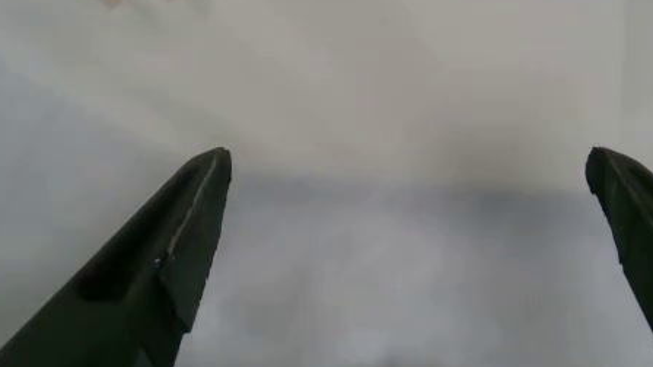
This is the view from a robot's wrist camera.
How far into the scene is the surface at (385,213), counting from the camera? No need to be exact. 87 centimeters.
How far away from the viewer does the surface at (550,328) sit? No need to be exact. 65 centimeters.
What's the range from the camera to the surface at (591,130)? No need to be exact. 44 centimeters.
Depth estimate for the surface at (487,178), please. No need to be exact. 62 centimeters.
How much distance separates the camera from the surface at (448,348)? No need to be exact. 72 centimeters.
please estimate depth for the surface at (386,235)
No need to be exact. 85 centimeters.
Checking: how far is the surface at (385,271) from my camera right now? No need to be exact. 83 centimeters.
